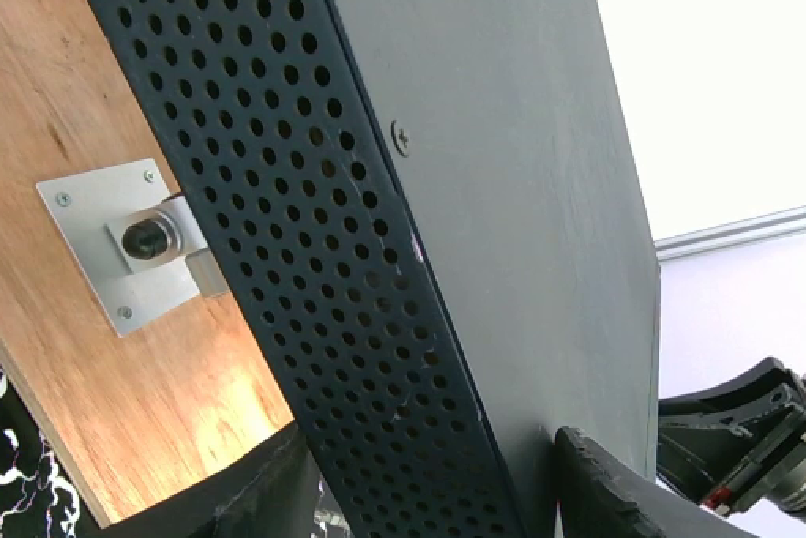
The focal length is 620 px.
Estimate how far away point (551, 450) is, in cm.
14.6
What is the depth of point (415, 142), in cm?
10.7
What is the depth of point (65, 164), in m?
0.376
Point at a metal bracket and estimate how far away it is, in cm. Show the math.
Pixel: (100, 205)
Edge pixels: (99, 171), (171, 310)
Apparent span = √((171 - 99)² + (310 - 171)²) = 157 px
Real span ≈ 9.9 cm
Distance = focal length × real span / apparent span = 620 × 9.9 / 157 = 39.1 cm
